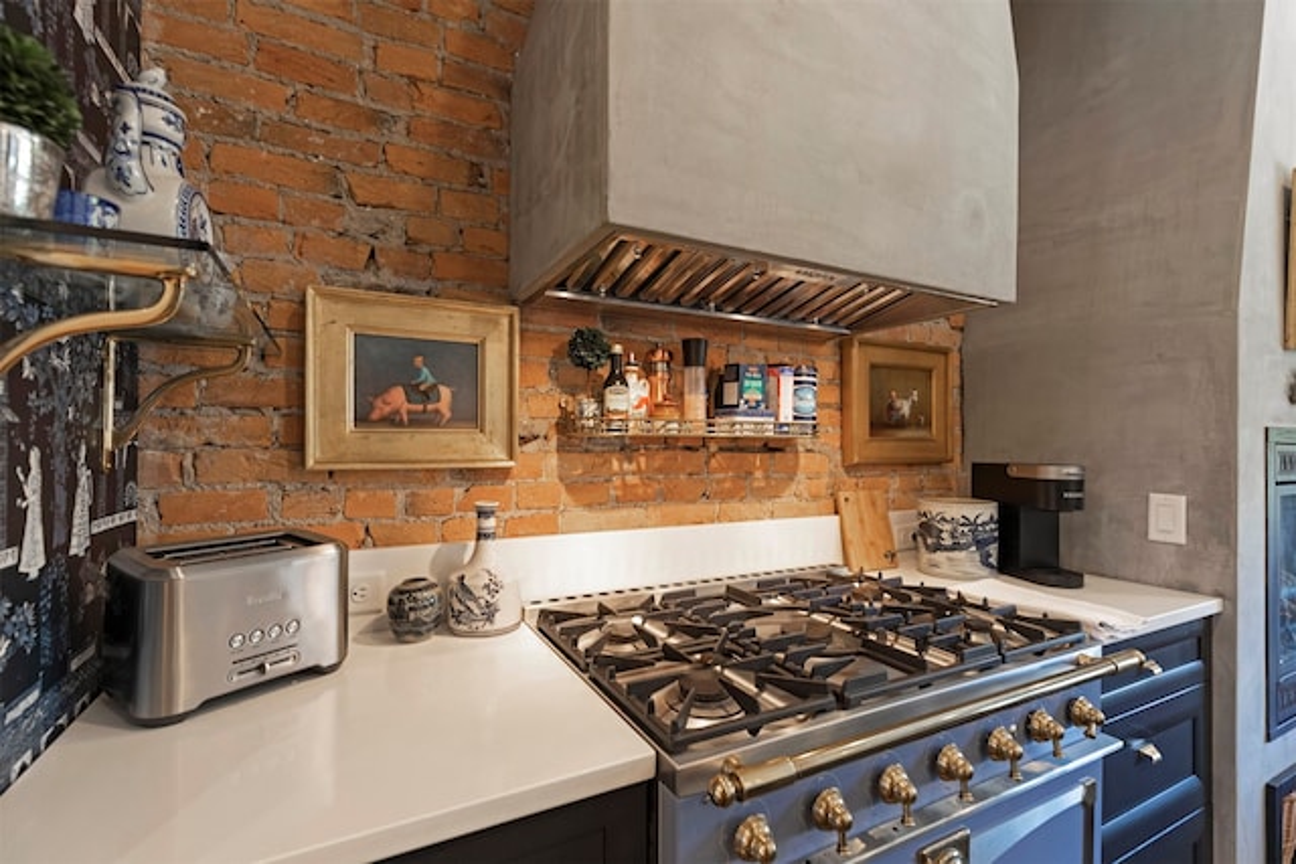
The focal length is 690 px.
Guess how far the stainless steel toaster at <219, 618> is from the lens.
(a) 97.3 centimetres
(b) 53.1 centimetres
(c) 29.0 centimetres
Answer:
a
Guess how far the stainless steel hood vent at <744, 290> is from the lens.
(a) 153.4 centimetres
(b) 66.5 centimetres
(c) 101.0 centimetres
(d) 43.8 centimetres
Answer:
a
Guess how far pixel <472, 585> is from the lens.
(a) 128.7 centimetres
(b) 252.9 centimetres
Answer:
a
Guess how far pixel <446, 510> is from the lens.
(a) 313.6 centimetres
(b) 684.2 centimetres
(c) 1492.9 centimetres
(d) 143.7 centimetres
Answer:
d
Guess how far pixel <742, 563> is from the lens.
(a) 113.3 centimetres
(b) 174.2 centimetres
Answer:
b
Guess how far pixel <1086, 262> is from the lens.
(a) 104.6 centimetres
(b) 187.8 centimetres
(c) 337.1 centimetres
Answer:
b
